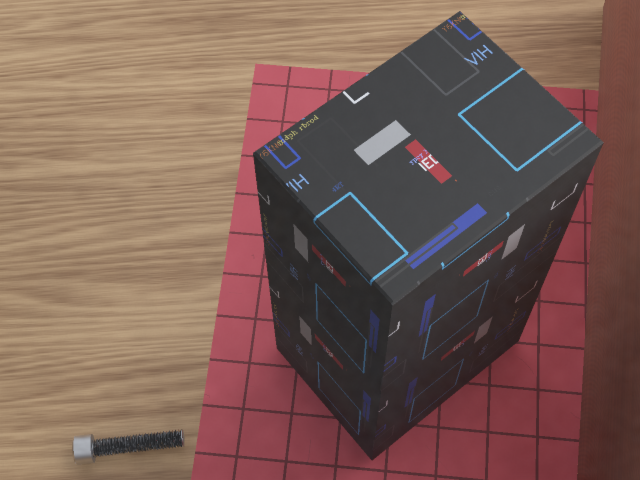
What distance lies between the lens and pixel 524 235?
1.182 ft

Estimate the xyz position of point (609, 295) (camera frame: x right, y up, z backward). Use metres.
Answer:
(0.121, -0.023, -0.452)

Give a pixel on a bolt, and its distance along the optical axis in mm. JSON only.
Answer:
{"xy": [123, 444], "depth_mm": 467}

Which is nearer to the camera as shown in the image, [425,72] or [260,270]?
[425,72]

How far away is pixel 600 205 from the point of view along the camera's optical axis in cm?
50.3

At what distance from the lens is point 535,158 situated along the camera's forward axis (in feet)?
1.108

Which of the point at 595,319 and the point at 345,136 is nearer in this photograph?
the point at 345,136

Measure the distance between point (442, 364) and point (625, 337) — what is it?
0.070 m

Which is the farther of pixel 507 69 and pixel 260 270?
pixel 260 270

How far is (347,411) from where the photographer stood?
1.481 feet

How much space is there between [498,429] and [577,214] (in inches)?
4.58

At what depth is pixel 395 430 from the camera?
1.496 feet

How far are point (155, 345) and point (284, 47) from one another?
0.176 m

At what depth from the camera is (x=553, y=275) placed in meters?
0.510

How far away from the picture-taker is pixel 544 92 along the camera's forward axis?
1.145 ft

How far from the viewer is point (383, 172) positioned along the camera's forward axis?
33.6cm

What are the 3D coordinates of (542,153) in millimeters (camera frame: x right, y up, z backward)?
(69, 27, -339)

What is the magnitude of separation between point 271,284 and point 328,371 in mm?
43
